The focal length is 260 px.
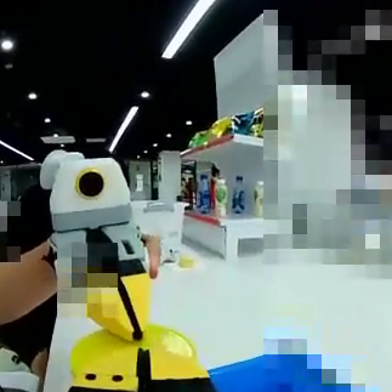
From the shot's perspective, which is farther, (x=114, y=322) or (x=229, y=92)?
(x=229, y=92)

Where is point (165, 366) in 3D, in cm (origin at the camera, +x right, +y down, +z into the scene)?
(-0.9, 6.4, 8.2)

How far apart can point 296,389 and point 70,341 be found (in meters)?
0.419

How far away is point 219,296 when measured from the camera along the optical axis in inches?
26.94

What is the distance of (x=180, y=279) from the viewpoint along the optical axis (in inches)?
32.39

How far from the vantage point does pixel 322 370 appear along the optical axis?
247 mm

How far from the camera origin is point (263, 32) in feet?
4.053

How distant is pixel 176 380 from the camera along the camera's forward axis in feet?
0.233

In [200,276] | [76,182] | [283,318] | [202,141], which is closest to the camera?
[76,182]

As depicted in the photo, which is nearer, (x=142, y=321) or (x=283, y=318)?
(x=142, y=321)

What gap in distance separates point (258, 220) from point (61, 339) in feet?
3.135

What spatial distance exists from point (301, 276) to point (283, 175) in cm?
53.6

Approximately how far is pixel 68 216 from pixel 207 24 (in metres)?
3.001

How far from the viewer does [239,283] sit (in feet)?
2.627

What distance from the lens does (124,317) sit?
151mm

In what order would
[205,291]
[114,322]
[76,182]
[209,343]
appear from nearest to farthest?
[114,322]
[76,182]
[209,343]
[205,291]

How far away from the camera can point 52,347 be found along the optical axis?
368mm

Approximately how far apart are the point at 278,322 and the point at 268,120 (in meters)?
0.983

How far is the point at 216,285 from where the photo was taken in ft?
2.532

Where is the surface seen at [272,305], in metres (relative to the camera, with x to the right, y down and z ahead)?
(0.215, 0.282, 0.623)

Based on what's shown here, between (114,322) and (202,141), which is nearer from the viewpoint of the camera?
(114,322)

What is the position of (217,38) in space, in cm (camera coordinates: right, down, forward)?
(34.7, -193.7, 272.3)

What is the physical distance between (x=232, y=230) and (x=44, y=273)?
2.865ft
